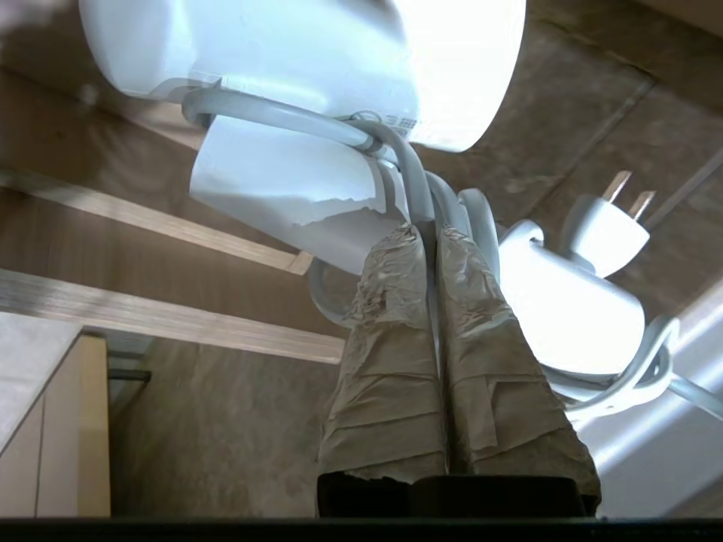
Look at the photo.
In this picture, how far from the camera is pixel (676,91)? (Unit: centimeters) Around 33.8 cm.
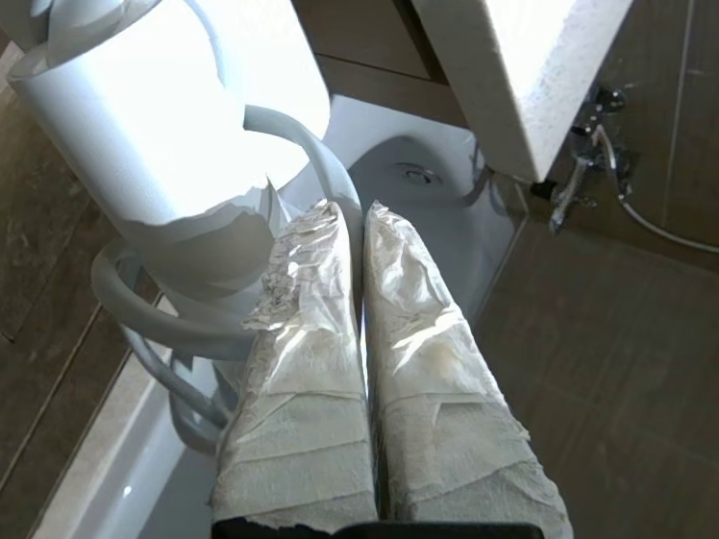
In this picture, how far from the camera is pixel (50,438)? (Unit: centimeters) Around 53.6 cm.
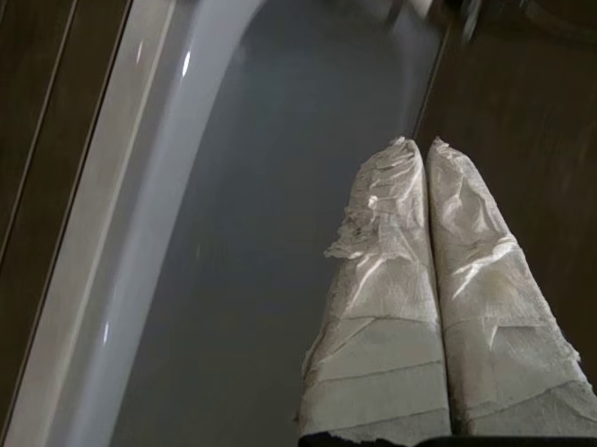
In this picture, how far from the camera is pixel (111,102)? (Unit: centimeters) Around 52.4 cm.
